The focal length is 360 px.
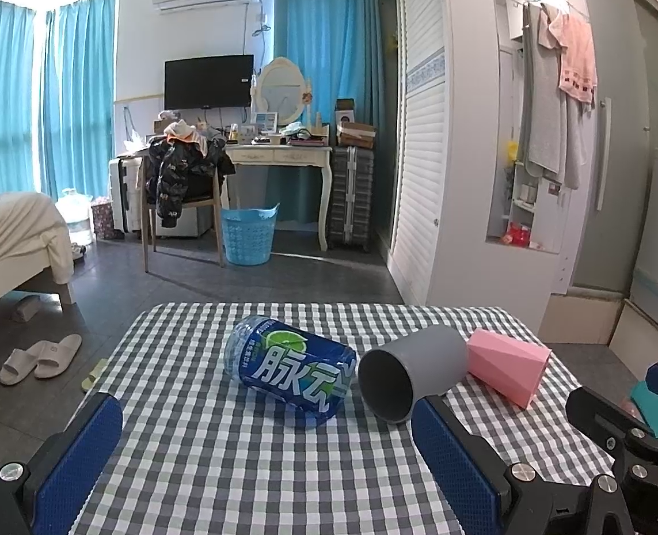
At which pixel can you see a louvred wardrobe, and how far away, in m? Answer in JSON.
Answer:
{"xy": [419, 120], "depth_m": 1.606}

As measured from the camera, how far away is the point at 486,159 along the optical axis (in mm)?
1177

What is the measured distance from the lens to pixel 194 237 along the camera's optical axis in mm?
2553

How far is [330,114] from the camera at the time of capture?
8.446 feet

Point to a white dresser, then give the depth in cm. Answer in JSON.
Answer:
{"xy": [279, 155], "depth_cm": 228.6}

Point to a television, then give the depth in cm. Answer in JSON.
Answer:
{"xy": [208, 74], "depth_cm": 240.1}

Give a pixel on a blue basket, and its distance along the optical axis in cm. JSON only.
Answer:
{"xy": [246, 235], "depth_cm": 205.9}

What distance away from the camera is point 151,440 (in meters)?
0.25

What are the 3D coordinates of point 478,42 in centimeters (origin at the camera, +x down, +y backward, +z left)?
(-81.7, -102.6, -58.3)

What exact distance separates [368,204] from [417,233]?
829 millimetres

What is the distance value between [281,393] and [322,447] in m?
0.06

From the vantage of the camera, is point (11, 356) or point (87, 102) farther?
point (87, 102)

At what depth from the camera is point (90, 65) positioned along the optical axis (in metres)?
2.41

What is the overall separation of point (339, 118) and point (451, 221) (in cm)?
162.2

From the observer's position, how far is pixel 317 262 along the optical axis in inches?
89.10

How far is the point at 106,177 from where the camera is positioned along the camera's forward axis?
2788mm

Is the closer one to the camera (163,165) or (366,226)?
(163,165)

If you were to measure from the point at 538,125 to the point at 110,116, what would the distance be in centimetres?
328.1

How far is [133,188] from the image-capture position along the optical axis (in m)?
2.33

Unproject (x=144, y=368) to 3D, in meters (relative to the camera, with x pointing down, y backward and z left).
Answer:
(0.108, -0.333, 0.197)

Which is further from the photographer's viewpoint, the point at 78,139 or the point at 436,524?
the point at 78,139
